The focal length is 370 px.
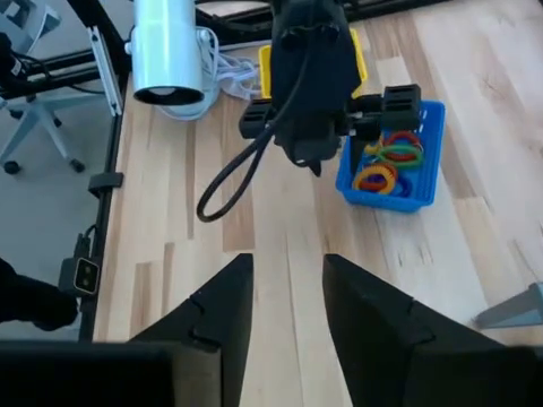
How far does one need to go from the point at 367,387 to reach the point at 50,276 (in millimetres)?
1747

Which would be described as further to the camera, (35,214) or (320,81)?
(35,214)

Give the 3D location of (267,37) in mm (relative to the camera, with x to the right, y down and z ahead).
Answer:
(-8, -303, 673)

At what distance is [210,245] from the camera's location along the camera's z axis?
20.26 inches

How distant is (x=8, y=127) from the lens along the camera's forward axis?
1973 millimetres

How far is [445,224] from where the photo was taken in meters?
0.474

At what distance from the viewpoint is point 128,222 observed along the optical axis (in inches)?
21.86

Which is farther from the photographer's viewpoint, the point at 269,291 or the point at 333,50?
the point at 269,291

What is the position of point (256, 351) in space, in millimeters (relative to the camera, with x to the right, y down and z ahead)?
(-19, 178, 442)

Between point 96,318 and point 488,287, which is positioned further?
point 96,318

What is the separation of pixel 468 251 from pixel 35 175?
76.79 inches

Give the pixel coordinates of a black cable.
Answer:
[230,185]

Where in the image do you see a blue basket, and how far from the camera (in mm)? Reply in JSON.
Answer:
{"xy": [396, 158], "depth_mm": 475}

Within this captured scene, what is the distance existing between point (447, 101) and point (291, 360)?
0.429 m

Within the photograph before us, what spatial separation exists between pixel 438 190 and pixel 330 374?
0.272m

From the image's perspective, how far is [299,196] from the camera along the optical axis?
527mm

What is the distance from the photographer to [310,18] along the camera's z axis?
0.238m

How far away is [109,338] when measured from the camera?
0.477 m

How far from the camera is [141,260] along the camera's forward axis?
0.521m
